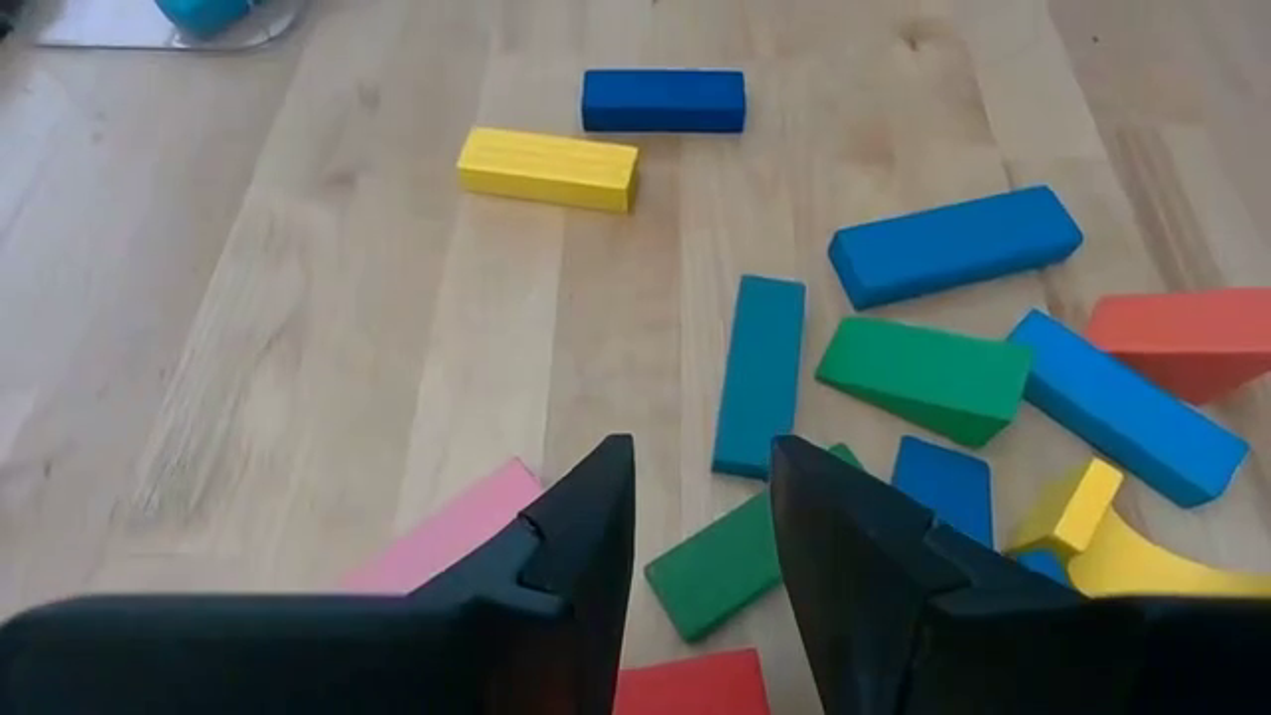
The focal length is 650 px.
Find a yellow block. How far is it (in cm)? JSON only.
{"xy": [541, 167], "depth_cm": 26.1}
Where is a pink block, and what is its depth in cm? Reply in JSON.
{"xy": [483, 509], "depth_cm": 19.7}
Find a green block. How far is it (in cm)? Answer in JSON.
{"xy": [946, 378], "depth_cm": 21.1}
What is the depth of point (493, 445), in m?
0.220
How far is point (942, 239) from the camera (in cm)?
24.1
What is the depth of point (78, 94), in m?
0.305
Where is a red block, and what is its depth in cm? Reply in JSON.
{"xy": [711, 684], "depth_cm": 16.6}
